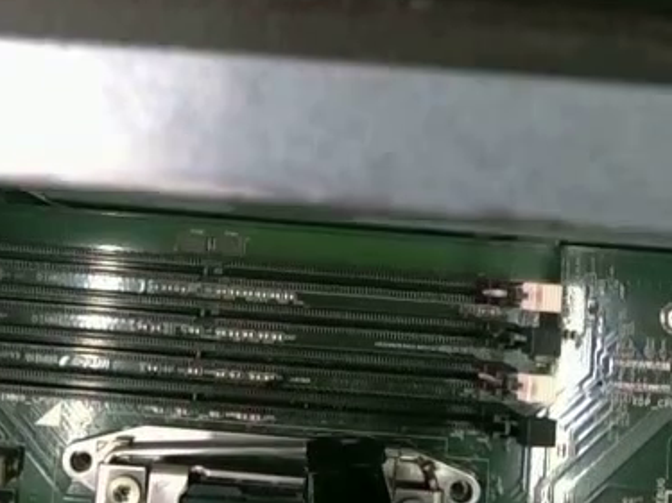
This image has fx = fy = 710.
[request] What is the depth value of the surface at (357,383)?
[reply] It's roughly 17.9 centimeters from the lens.
